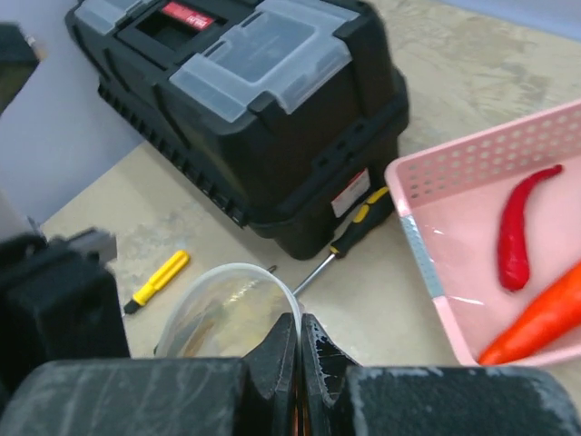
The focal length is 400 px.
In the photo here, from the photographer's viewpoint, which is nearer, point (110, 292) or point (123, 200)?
point (110, 292)

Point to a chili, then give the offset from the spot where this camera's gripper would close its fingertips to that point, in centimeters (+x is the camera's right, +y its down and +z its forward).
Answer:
[519, 222], offset (21.9, -3.4, 22.5)

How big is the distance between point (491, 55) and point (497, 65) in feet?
0.078

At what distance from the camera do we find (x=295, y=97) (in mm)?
299

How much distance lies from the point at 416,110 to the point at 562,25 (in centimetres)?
23.6

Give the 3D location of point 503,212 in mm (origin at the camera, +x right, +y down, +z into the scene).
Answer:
(214, -6, 387)

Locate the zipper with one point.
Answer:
(280, 289)

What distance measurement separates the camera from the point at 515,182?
42.1cm

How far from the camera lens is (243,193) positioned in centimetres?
34.1

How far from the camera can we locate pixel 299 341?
4.24 inches

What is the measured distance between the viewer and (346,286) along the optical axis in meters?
0.422

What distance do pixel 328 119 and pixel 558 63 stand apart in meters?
0.373

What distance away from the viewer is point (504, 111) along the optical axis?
0.479m

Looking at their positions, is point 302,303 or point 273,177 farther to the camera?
point 302,303

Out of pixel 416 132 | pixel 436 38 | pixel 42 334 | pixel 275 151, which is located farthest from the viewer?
pixel 436 38

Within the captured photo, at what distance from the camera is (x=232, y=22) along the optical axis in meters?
0.372

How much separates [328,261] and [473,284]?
150 mm

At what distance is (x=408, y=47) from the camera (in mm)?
595

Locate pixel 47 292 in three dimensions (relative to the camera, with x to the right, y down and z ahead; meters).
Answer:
(-0.056, 0.017, 0.092)
